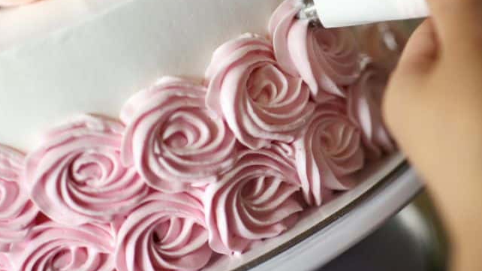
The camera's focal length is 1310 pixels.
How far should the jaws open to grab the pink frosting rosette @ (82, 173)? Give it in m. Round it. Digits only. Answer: 0.04
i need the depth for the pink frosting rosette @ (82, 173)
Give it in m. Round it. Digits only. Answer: 0.47
